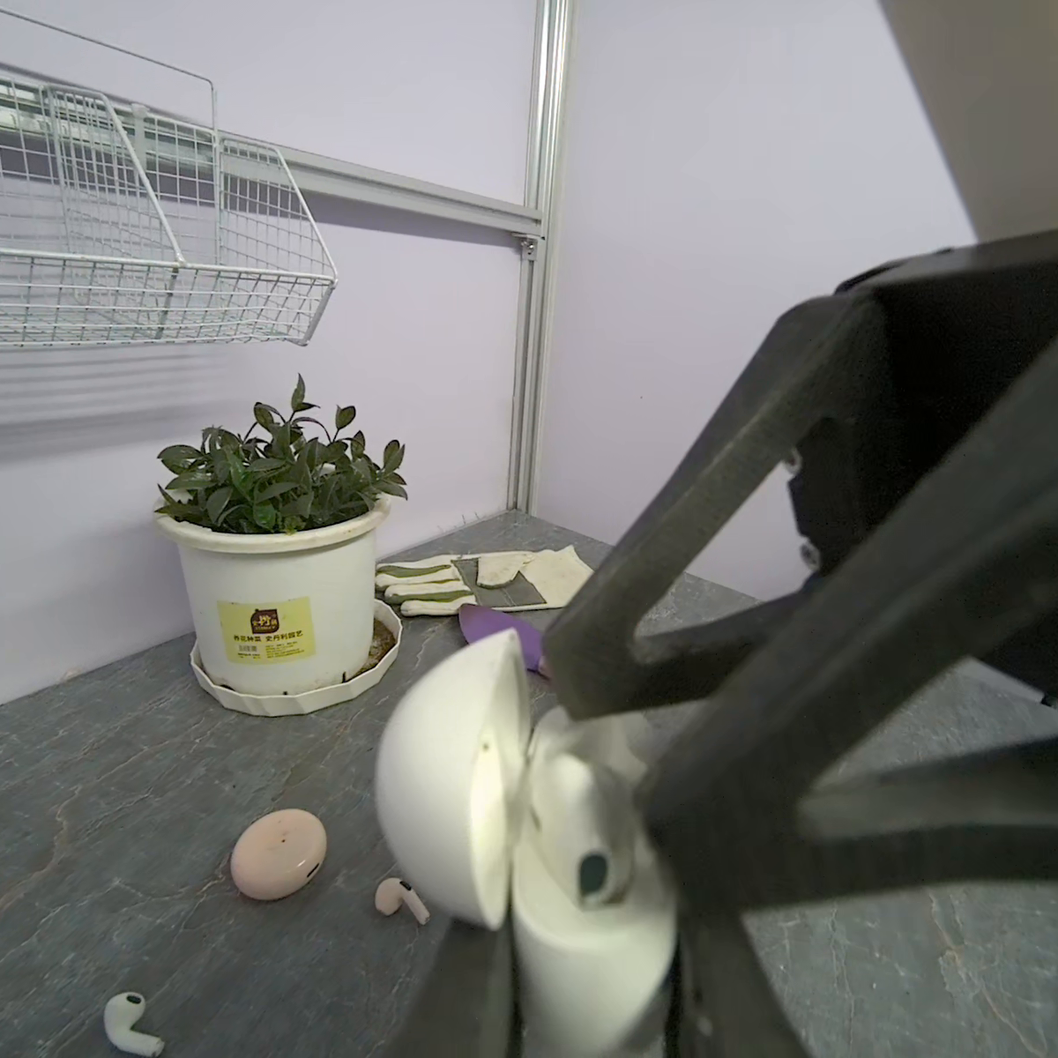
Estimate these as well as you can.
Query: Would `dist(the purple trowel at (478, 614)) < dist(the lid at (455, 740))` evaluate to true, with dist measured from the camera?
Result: No.
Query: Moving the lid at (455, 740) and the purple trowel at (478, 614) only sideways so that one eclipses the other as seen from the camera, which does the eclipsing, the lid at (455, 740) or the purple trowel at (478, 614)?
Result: The lid.
